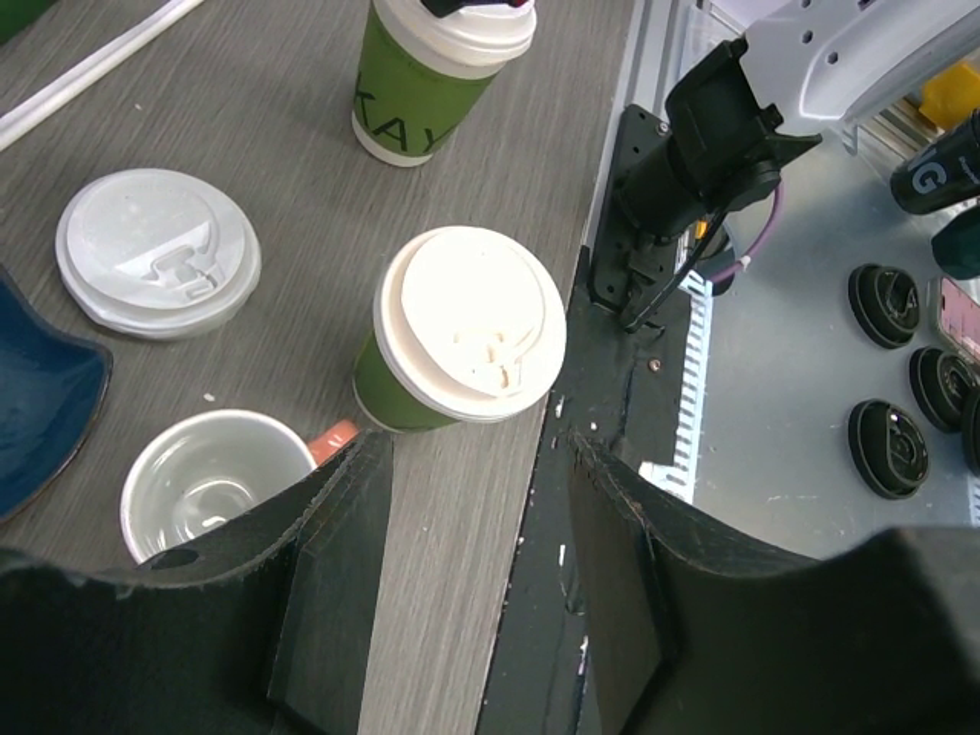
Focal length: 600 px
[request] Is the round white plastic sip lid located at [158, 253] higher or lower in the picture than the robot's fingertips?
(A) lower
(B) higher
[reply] B
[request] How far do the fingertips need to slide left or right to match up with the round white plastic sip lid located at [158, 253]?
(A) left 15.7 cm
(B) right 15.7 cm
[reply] A
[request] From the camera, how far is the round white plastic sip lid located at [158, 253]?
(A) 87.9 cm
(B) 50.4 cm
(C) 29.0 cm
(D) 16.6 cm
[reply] C
